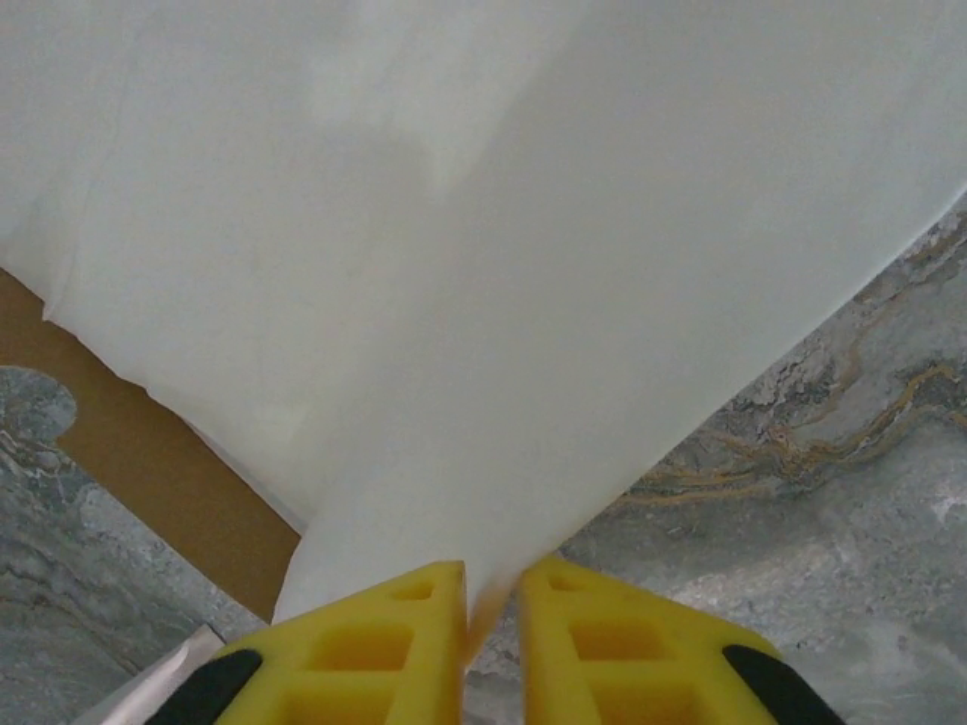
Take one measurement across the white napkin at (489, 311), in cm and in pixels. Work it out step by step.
Actual size ≈ 23.1 cm
Edge pixels: (44, 311), (834, 311)
Size in pixels = 834 - 44 = 790 px
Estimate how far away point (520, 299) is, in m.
0.15
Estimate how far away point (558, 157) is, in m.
0.14
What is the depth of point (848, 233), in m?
0.14
